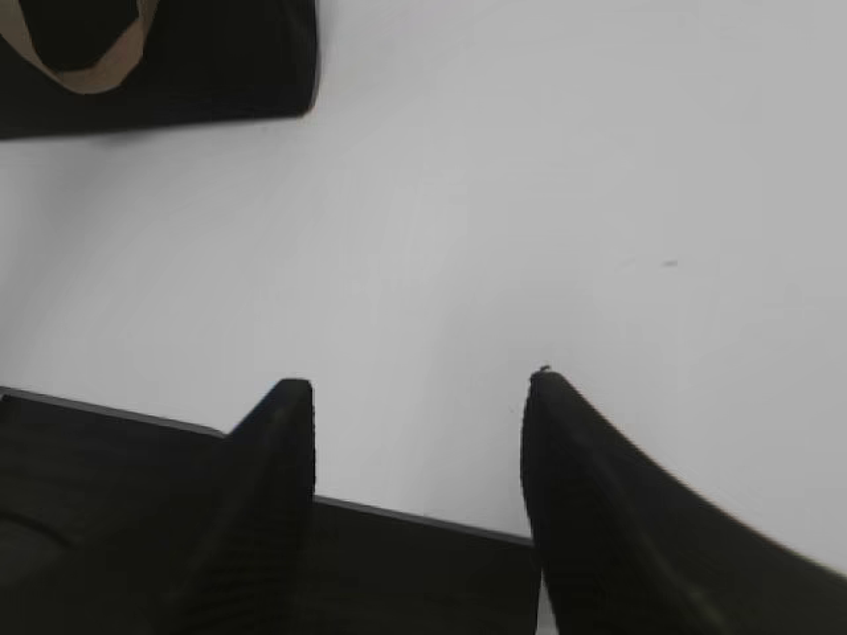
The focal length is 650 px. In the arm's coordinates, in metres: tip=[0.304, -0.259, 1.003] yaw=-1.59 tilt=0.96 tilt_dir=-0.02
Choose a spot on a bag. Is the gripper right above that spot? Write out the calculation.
Bag: pixel (122, 58)
Going straight down, the gripper lands at: (415, 586)
Offset right in the image ≈ -0.179 m
Offset up in the image ≈ 0.298 m
Image right, in the arm's axes = (cos(yaw), sin(yaw)) = (cos(-1.59), sin(-1.59)) = (-0.019, -1.000)
Image up, in the arm's axes = (-sin(yaw), cos(yaw)) = (1.000, -0.019)
Move = offset right × image right + offset up × image up = -0.179 × (-0.019, -1.000) + 0.298 × (1.000, -0.019) = (0.301, 0.173) m
Goal = tip + move = (0.304, -0.259) + (0.301, 0.173) = (0.605, -0.086) m
Distance to move = √(0.301² + 0.173²) = 0.347 m
Lined up (within 0.02 m)? 0.347 ≥ 0.02, so no
